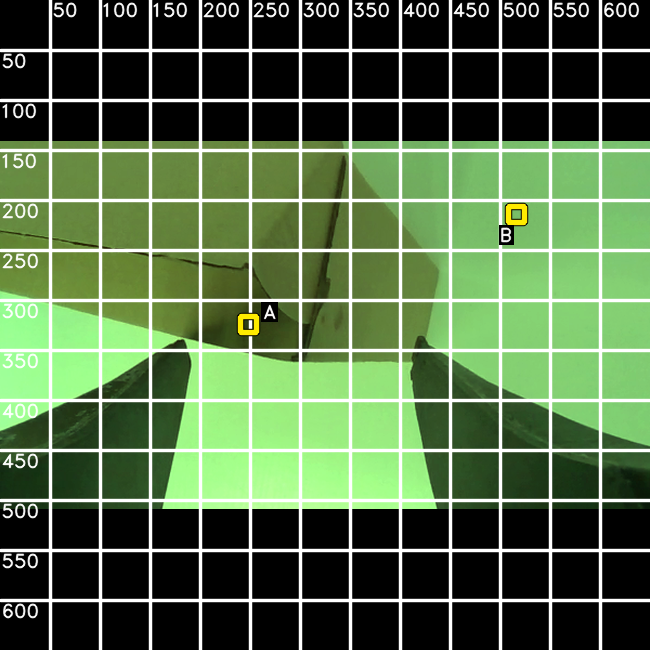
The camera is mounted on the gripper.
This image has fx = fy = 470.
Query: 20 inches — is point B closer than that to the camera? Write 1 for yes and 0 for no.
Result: 1
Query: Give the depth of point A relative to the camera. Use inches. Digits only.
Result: 5
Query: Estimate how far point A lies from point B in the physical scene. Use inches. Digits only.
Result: 8
